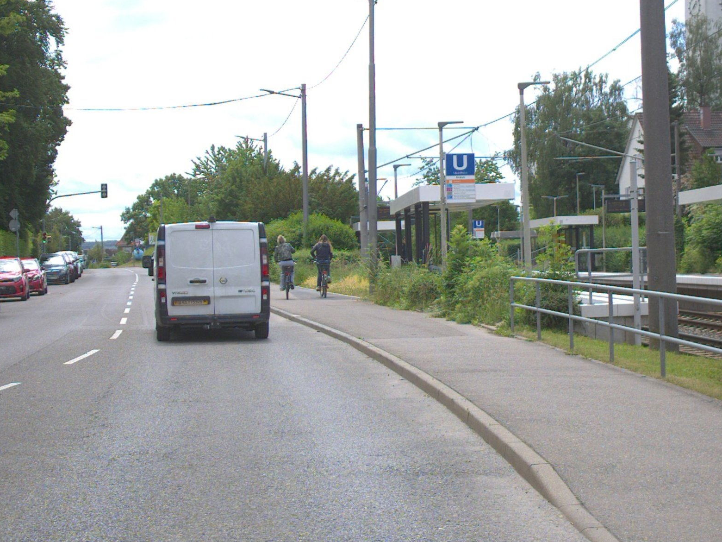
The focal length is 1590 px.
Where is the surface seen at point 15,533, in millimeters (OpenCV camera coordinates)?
(-1829, 1379, 8371)

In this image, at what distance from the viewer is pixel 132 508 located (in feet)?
30.0

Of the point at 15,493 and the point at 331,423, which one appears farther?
the point at 331,423

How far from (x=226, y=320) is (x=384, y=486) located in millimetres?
14895

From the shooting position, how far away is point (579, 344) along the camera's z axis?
21727 millimetres

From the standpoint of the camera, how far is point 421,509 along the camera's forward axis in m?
9.10

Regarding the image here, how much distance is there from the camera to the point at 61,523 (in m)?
8.61

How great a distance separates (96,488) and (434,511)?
223 cm

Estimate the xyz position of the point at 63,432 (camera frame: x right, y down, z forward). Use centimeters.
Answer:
(-243, 131, 1291)

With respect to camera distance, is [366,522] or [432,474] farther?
[432,474]

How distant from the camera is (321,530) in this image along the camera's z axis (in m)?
8.43

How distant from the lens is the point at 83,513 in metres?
8.87

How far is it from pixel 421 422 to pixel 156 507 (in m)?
4.58

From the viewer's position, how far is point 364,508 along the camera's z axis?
30.4ft

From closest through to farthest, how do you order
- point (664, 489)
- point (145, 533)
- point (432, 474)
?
point (145, 533) < point (664, 489) < point (432, 474)

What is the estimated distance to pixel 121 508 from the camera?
914cm

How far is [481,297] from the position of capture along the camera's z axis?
30402mm

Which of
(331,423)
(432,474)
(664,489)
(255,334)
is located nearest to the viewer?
(664,489)

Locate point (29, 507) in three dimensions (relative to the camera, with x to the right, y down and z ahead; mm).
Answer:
(-1936, 1371, 9230)

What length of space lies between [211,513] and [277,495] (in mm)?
823

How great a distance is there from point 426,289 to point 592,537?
28.7m

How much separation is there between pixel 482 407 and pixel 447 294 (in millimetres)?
22105
